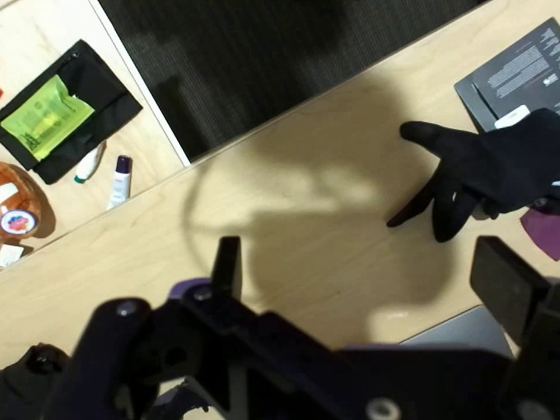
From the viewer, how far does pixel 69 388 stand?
0.269 feet

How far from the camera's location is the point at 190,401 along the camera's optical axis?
22.92 inches

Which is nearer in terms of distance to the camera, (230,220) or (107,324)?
(107,324)

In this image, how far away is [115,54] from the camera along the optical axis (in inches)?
20.71

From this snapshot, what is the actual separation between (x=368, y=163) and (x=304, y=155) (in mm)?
79

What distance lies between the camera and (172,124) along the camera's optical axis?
1.245 metres

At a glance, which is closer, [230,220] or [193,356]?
[193,356]

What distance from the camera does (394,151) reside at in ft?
1.687

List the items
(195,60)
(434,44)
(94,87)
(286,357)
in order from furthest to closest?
(195,60), (94,87), (434,44), (286,357)

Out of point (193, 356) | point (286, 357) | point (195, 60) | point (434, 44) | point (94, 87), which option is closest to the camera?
point (286, 357)

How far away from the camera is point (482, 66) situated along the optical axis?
48.2cm

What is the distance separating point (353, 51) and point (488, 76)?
789 millimetres

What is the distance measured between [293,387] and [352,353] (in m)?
0.023

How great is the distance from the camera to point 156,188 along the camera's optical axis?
511 mm

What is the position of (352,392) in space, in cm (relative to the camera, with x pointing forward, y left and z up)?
(7.3, -1.2, -3.1)

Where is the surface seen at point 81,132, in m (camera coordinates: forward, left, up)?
(0.549, 0.254, 0.099)

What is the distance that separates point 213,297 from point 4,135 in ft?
1.782

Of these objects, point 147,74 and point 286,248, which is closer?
point 286,248

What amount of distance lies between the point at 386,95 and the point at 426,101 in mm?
48

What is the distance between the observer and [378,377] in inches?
3.13

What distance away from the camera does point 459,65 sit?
48.4 cm

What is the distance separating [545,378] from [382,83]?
450 mm

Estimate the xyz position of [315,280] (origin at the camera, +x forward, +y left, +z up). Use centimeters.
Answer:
(56.5, -4.7, -9.3)
